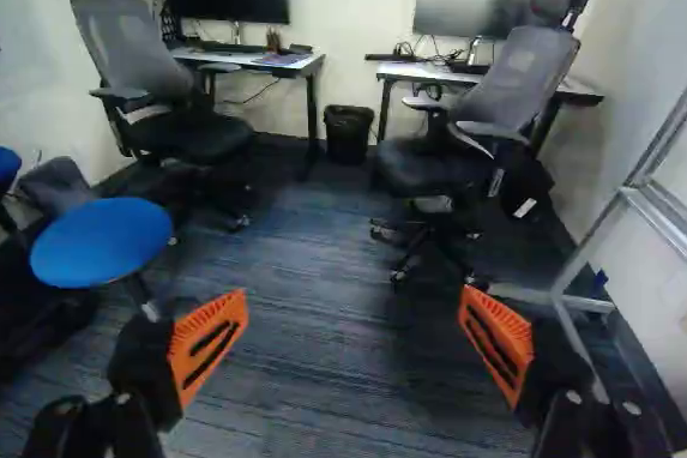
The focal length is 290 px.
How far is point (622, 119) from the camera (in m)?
1.349
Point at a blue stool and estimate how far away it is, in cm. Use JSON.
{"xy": [101, 243], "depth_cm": 72.8}
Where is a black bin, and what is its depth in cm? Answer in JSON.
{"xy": [348, 124], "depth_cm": 211.3}
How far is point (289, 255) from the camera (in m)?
1.489
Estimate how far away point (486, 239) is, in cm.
168.9
